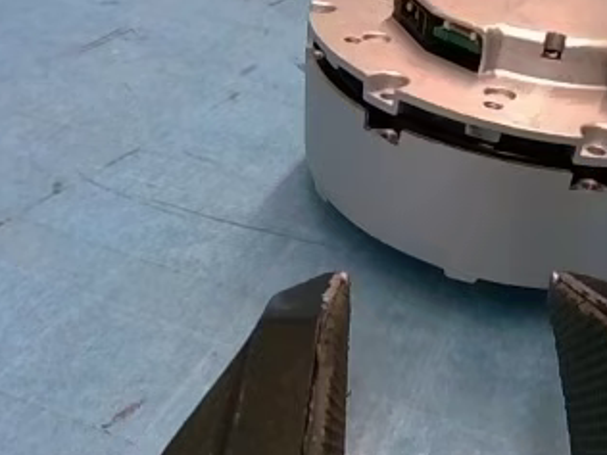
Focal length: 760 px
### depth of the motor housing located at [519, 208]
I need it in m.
0.115 meters

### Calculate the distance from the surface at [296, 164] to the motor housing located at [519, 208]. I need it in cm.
7.3 centimeters

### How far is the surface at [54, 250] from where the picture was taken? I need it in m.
0.152 meters

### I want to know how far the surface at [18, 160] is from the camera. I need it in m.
0.178 meters

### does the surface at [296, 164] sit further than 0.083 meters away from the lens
Yes

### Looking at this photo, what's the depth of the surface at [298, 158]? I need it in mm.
181 millimeters

